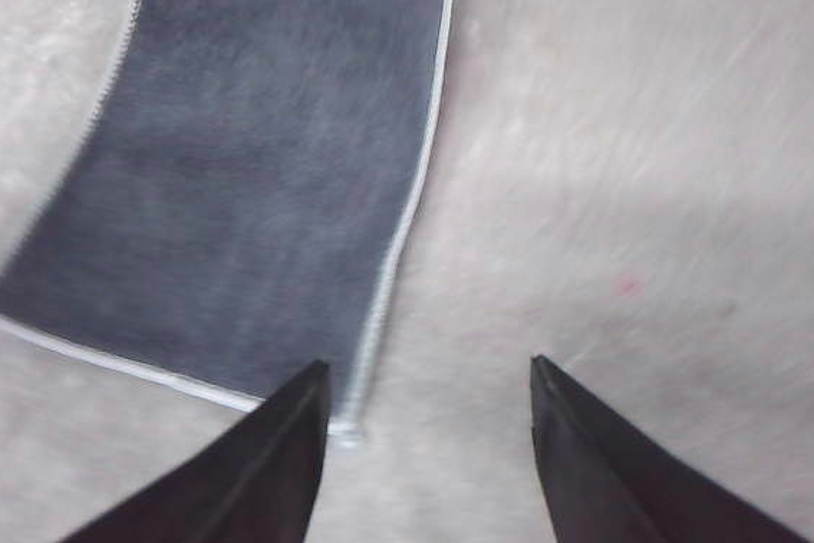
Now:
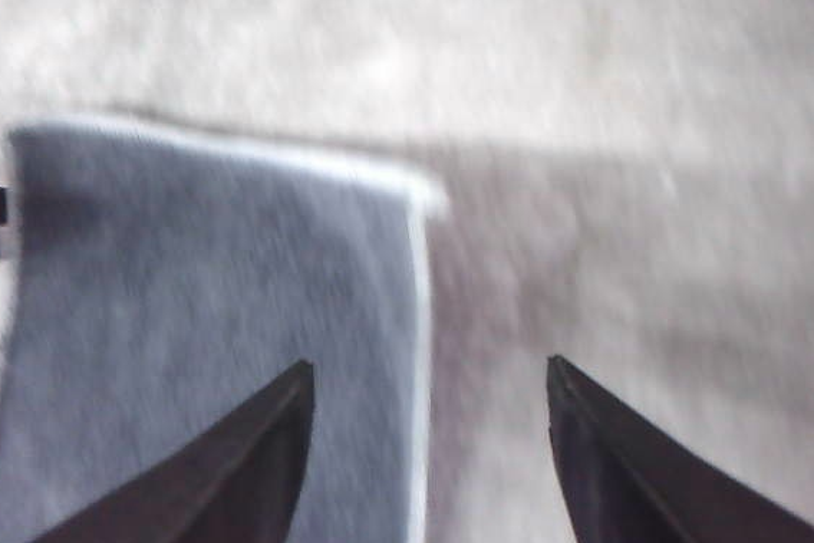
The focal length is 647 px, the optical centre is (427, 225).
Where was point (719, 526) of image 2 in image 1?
on the gripper
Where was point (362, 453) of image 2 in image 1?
[396, 106]
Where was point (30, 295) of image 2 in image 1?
[122, 83]
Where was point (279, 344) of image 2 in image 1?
[340, 72]
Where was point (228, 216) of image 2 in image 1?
[302, 20]
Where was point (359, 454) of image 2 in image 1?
[394, 107]
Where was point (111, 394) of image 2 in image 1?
[205, 120]
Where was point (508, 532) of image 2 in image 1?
[478, 115]
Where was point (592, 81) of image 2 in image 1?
out of view
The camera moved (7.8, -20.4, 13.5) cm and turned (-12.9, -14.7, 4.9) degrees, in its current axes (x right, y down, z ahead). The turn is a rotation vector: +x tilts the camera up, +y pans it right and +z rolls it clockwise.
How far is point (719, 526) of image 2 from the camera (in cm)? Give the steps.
Same point in image 1: it moves with the camera, so can't triangulate
Depth by eye ≈ 7.1 cm
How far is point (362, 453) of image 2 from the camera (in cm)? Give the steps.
Same point in image 1: (396, 106)
Lens distortion: small
With the camera's turn undone = (396, 106) rotated by (12.9, 14.7, -4.9) degrees = (551, -63)
Disparity in y = -63 - 453 = -516 px
Pixels from centre = -63 - 225 = -288 px
Depth = (focal length × move down - pixels from centre × move ahead) / disparity = (647 × (-20.4) - (-288) × 13.5) / (-516) = (-13198.8 - (-3888)) / (-516) = -9310.8 / (-516) = 18.0 cm
